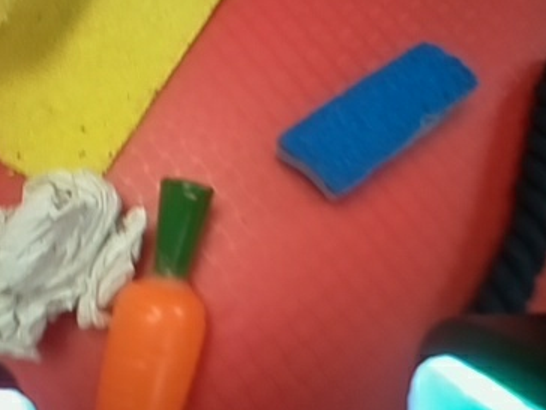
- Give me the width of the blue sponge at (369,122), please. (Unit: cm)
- 2.7 cm
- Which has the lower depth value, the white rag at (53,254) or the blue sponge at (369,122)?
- The white rag
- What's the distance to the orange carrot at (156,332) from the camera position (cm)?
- 14.9 cm
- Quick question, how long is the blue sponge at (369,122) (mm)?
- 68 mm
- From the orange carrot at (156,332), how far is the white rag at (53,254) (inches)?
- 1.5 in
